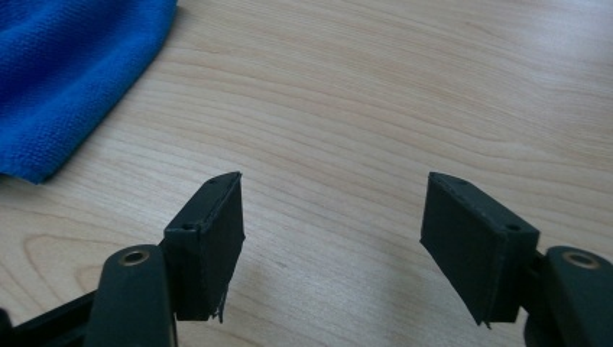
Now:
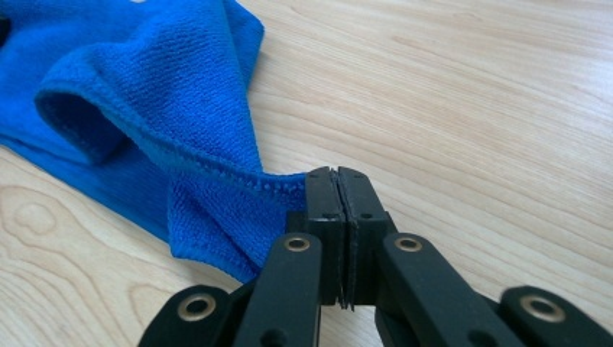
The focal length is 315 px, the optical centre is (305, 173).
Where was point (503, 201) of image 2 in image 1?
[396, 124]
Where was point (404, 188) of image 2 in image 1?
[305, 121]
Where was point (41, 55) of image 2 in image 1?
out of view
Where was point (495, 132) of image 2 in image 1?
[393, 66]
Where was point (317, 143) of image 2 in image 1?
[223, 89]
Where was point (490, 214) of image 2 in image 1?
[384, 136]
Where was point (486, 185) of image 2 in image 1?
[382, 112]
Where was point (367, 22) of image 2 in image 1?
out of view
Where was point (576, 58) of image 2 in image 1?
out of view
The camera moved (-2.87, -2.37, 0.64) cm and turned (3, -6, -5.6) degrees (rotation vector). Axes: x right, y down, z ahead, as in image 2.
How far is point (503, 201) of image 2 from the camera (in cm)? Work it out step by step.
In image 1: (396, 124)
Lens distortion: small
With the camera's turn undone = (396, 124) rotated by (-3, 6, 5.6) degrees = (436, 150)
Shift in x = 436 - 503 = -67 px
Pixels from centre = 436 - 305 = 131 px
Depth = (focal length · move right - pixels from centre · move ahead) / shift = (315 · (-2.87) - 131 · 0.64) / (-67) = (-904.05 - 83.84) / (-67) = -987.89 / (-67) = 14.7 cm
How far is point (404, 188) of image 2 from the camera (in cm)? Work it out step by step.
In image 1: (305, 121)
Lens distortion: small
With the camera's turn undone = (305, 121) rotated by (-3, 6, 5.6) degrees = (342, 139)
Shift in x = 342 - 404 = -62 px
Pixels from centre = 342 - 305 = 37 px
Depth = (focal length · move right - pixels from centre · move ahead) / shift = (315 · (-2.87) - 37 · 0.64) / (-62) = (-904.05 - 23.68) / (-62) = -927.73 / (-62) = 15.0 cm
